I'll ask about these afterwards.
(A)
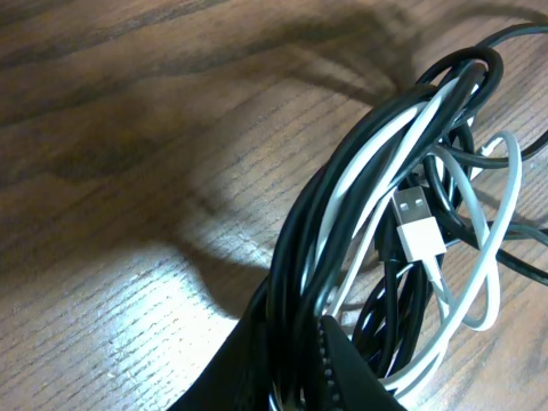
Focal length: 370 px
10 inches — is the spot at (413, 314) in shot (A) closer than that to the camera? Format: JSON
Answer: {"result": true}
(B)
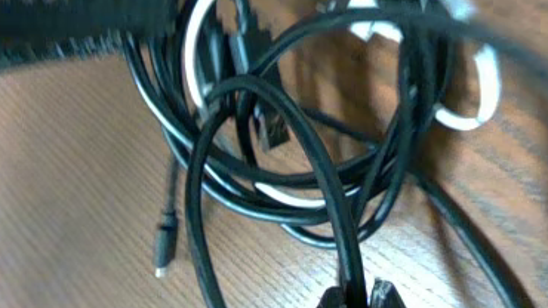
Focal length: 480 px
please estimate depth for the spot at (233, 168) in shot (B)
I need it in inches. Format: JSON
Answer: {"result_in": 6.2}
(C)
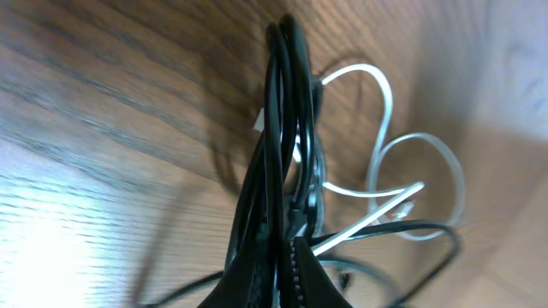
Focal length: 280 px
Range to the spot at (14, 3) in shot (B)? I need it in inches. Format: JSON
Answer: {"result_in": 4.8}
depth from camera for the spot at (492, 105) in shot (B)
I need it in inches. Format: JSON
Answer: {"result_in": 6.2}
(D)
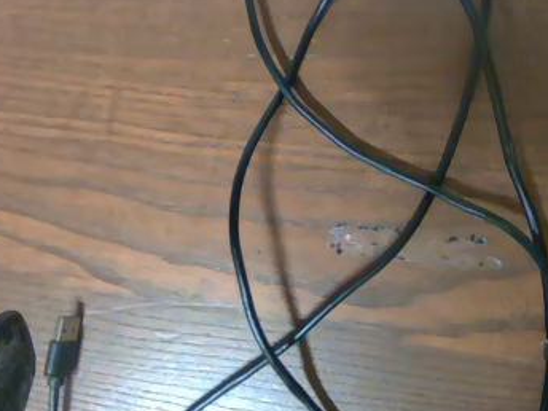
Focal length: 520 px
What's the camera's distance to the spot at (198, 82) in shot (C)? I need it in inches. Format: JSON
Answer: {"result_in": 5.0}
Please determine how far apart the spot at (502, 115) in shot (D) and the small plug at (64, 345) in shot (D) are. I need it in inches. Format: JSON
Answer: {"result_in": 9.9}
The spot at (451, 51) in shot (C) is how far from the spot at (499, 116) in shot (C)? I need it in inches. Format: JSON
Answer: {"result_in": 8.2}
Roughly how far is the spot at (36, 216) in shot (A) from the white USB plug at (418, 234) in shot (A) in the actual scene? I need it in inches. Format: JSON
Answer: {"result_in": 4.7}
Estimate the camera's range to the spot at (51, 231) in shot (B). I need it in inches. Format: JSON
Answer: {"result_in": 11.1}
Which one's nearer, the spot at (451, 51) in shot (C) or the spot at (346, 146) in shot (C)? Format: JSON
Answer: {"result": "spot at (346, 146) in shot (C)"}
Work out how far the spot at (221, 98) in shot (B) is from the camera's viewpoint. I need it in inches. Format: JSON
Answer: {"result_in": 5.6}
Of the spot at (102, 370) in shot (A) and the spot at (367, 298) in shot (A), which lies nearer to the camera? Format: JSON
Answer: {"result": "spot at (102, 370) in shot (A)"}
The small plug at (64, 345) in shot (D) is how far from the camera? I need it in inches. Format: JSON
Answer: {"result_in": 10.9}
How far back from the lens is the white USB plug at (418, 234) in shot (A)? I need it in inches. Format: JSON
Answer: {"result_in": 4.9}
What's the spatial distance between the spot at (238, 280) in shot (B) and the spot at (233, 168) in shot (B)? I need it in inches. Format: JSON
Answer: {"result_in": 2.8}
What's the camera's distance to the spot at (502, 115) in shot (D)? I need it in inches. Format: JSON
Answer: {"result_in": 9.7}
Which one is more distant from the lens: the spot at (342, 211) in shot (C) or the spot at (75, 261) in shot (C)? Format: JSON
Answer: {"result": "spot at (342, 211) in shot (C)"}
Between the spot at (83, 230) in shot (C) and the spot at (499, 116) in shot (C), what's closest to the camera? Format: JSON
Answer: {"result": "spot at (83, 230) in shot (C)"}
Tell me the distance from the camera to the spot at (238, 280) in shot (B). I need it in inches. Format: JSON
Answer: {"result_in": 8.2}
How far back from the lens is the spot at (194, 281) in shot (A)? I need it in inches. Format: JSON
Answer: {"result_in": 5.1}
